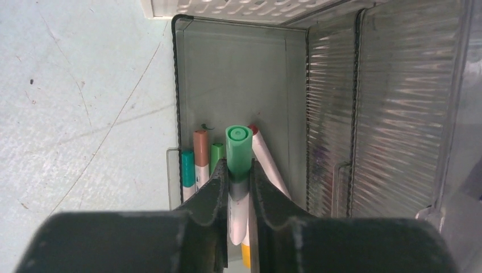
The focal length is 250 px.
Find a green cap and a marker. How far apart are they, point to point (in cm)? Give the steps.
Green cap: at (188, 153), depth ~ 21.7 cm
Marker: at (199, 136), depth ~ 21.0 cm
Difference across the image ~ 1.9 cm
Depth difference = 21.7 - 21.0 = 0.7 cm
Total distance = sqrt(difference across the image**2 + depth difference**2) = sqrt(1.9**2 + 0.7**2) = 2.0 cm
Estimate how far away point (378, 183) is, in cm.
12.6
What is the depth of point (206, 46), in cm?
20.7
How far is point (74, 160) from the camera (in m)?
0.200
